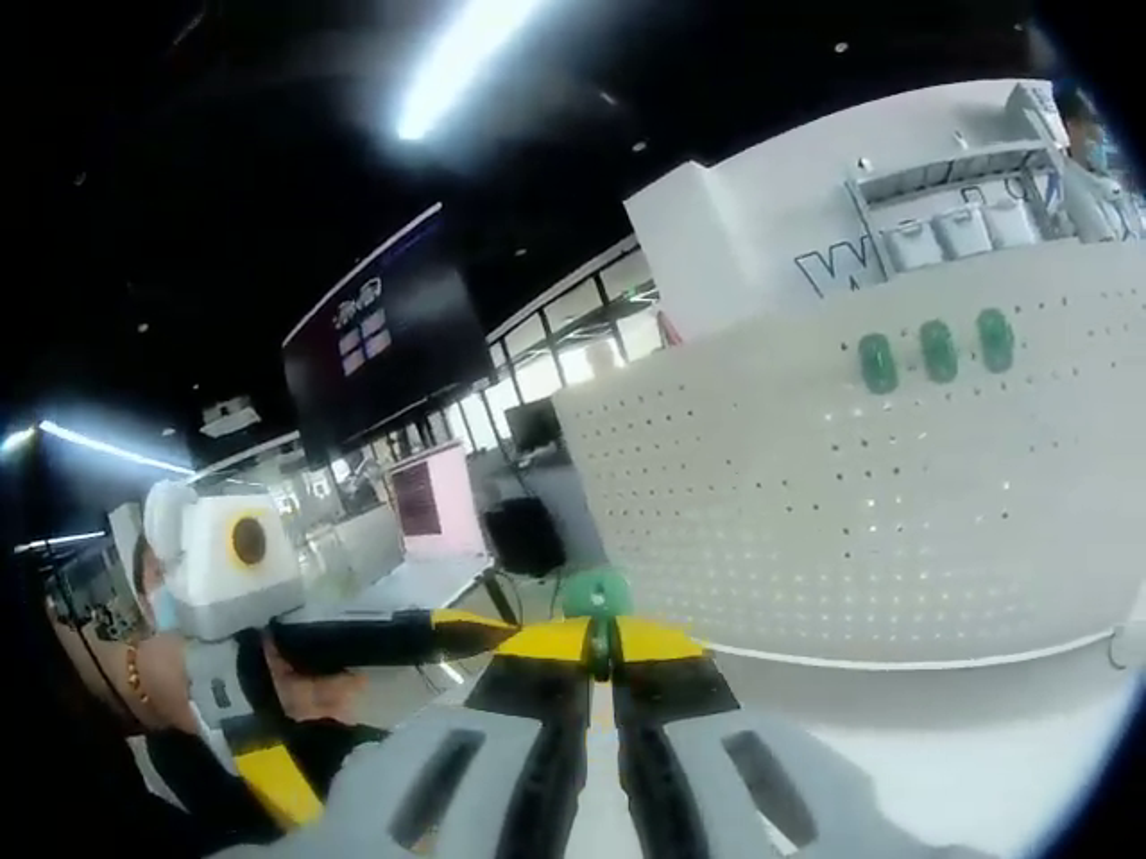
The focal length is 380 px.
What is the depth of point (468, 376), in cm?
56.4
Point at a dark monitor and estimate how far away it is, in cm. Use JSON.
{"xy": [534, 428], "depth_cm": 317.3}
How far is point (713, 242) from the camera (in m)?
2.37
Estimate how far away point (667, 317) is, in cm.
277.8
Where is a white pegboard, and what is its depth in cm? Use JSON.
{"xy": [790, 510], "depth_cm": 30.5}
